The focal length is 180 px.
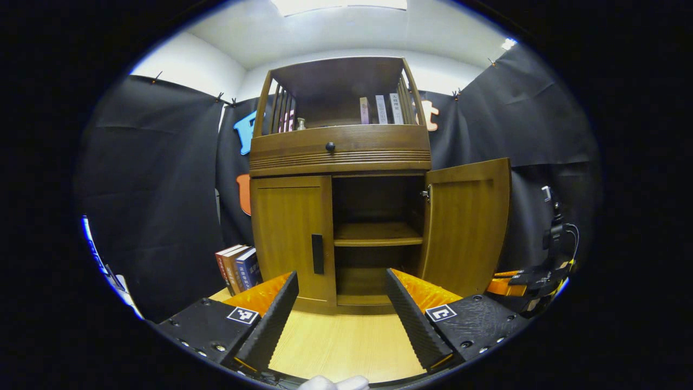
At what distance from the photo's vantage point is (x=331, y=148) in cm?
41.6

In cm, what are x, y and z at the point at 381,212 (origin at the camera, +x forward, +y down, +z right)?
(73.3, 7.3, 16.5)

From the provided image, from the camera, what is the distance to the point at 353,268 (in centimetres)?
75.0

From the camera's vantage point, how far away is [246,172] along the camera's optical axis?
924mm

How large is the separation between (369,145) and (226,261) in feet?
2.13

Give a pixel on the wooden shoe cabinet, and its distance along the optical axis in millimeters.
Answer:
[341,154], 429 millimeters

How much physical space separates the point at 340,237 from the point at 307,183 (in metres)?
0.20

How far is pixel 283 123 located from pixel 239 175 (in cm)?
50.7

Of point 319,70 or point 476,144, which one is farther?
point 476,144

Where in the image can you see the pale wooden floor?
(341, 341)

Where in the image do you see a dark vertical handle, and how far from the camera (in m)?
(317,253), 0.435 m

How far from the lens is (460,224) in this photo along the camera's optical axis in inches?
10.58

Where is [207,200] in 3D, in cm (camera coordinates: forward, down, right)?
(80.9, 2.3, -82.3)

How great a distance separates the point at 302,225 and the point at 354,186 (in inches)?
13.61

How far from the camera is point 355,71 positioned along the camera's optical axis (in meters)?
0.53

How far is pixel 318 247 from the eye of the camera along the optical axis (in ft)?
1.43

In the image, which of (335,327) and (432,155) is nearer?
(335,327)

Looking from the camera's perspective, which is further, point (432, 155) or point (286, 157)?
point (432, 155)

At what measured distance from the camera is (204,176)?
2.587 ft

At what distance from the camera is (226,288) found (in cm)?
55.4
